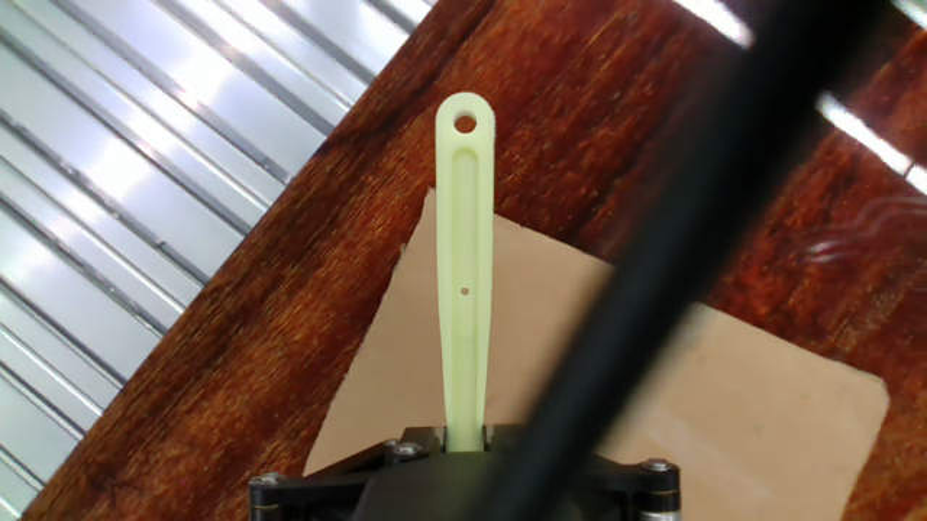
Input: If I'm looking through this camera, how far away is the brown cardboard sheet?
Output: 14.8 in
